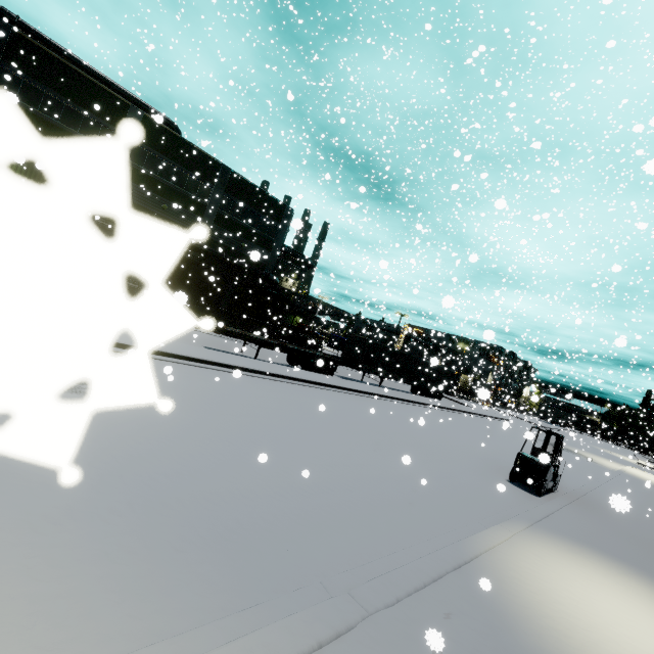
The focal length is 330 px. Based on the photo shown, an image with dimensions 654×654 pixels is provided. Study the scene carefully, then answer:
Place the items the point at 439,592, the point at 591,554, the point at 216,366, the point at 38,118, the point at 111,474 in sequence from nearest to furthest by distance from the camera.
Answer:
the point at 439,592 → the point at 111,474 → the point at 591,554 → the point at 216,366 → the point at 38,118

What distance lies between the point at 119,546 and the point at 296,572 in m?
2.08

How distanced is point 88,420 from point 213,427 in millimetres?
2478

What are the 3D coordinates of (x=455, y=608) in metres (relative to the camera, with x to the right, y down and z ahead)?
(1.58, 3.46, 4.02)

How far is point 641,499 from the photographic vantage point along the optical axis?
1644 cm

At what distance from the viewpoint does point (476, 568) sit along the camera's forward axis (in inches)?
200

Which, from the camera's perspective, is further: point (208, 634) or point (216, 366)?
point (216, 366)

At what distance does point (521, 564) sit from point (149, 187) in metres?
33.2

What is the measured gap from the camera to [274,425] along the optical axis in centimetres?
934

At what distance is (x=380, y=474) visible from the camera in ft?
27.5

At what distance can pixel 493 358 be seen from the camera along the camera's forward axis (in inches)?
2341

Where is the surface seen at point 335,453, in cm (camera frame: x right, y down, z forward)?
(23, 340, 882)

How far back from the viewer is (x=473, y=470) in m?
11.9

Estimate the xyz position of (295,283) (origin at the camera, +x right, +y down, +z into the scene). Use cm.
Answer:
(-564, -785, 5912)

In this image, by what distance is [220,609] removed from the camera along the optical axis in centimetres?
326

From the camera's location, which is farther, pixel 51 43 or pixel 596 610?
pixel 51 43

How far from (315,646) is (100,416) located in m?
5.65

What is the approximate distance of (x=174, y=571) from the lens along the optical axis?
3508 millimetres

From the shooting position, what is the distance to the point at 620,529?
985 cm

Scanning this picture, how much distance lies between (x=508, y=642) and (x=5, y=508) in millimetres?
5843

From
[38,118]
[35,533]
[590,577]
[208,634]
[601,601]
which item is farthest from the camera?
[38,118]

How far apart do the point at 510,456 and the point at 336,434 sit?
12204 millimetres

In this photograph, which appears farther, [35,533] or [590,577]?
[590,577]
